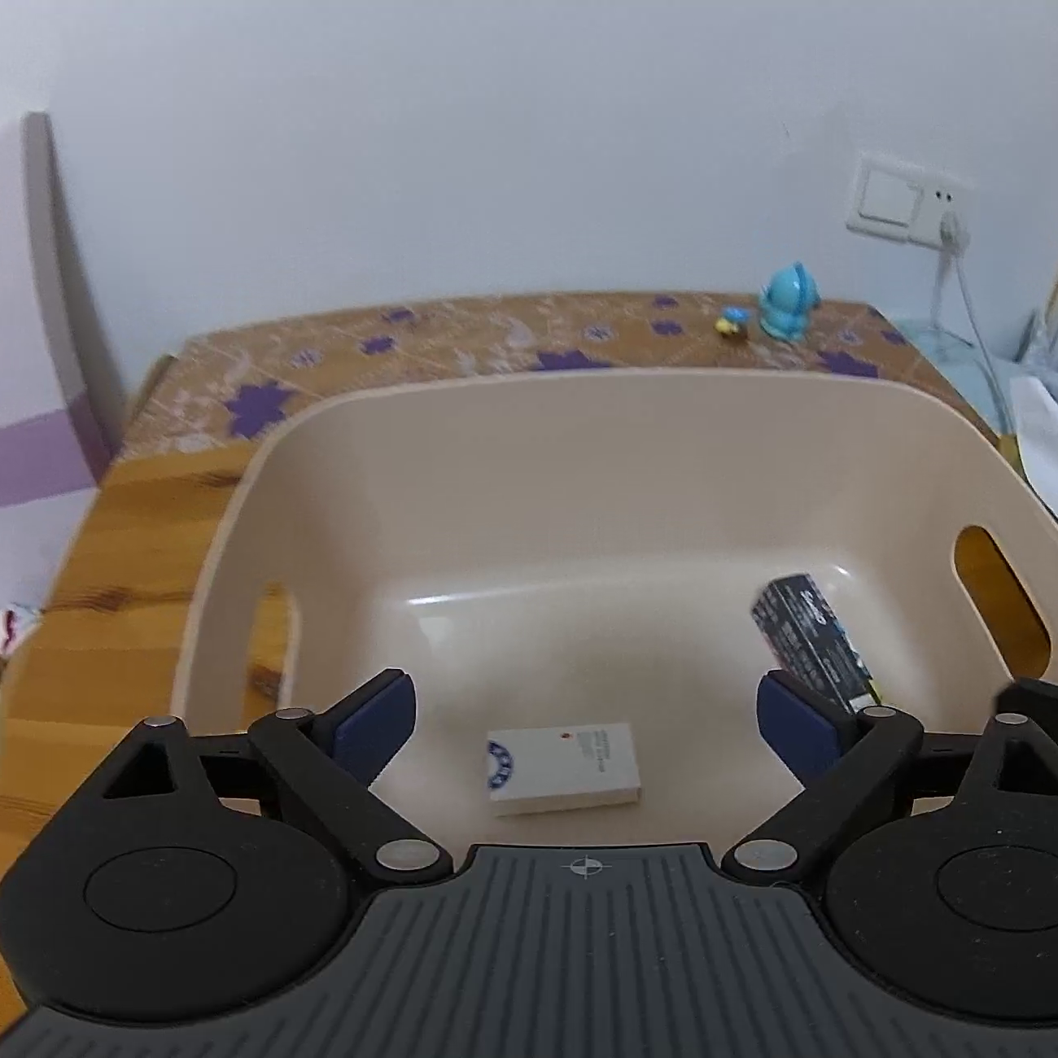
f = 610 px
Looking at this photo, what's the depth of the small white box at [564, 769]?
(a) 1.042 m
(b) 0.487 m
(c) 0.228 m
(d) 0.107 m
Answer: c
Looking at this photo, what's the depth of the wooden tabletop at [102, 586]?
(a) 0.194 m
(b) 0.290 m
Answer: b
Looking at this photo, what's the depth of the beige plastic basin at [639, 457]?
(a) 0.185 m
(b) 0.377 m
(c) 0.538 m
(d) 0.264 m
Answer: d
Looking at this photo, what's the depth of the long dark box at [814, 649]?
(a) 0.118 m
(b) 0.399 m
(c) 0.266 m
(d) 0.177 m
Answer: c
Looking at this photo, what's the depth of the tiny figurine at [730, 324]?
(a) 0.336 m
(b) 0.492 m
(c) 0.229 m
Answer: b
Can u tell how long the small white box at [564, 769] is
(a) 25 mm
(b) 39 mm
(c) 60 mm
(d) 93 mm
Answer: c
